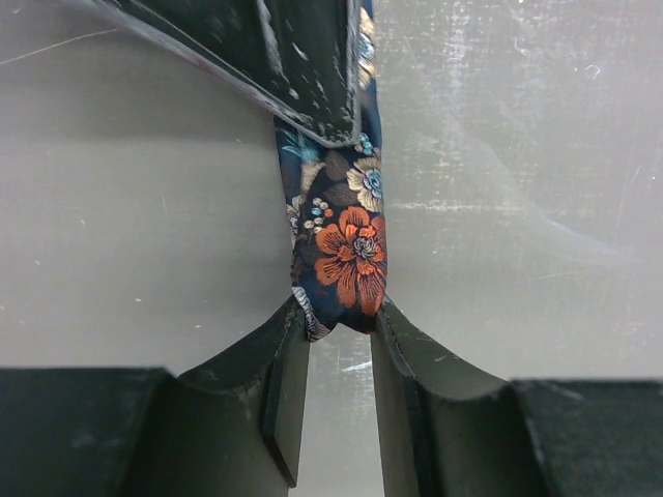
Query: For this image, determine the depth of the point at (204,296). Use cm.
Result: About 17.2 cm from the camera.
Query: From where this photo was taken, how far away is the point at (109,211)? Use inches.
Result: Looks like 6.5 in.
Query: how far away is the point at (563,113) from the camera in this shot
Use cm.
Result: I'd say 15.1 cm.
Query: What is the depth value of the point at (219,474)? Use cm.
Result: Somewhere near 5.3 cm.
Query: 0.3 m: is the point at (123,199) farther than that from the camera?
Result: nope
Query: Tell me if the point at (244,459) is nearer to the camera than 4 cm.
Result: nope
